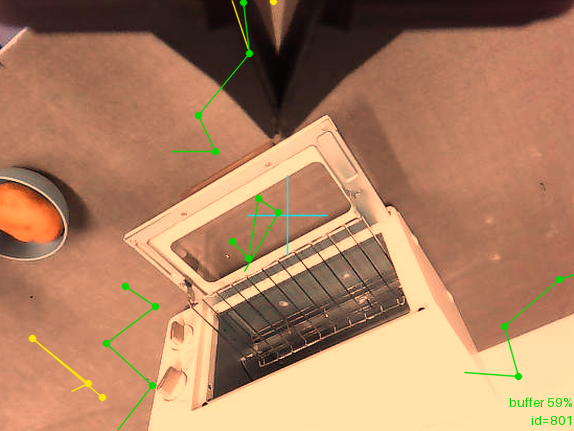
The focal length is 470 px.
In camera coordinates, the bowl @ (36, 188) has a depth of 20.5 in.
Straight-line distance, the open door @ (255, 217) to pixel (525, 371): 19.5 in.
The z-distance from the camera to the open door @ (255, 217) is 24.6 in.
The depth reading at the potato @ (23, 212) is 21.1 in.
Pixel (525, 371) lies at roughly 29.6 in from the camera.
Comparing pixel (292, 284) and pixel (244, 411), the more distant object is pixel (292, 284).
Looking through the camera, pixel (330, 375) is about 19.5 in away.
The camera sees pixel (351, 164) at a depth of 21.0 in.
